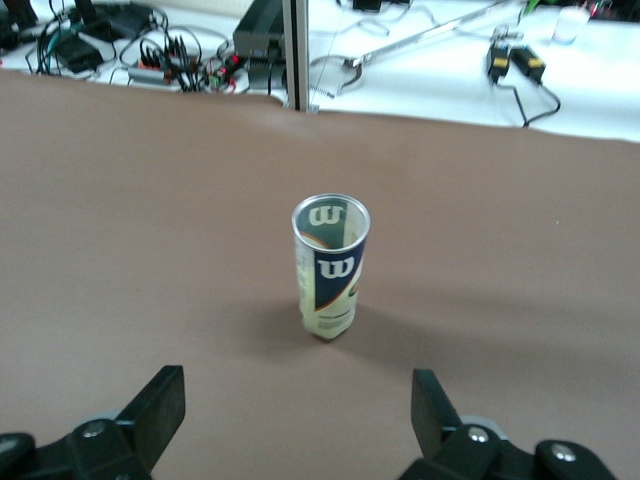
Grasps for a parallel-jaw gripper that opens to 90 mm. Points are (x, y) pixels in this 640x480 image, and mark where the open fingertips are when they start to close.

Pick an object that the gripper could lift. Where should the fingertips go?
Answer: [[286, 236], [373, 240]]

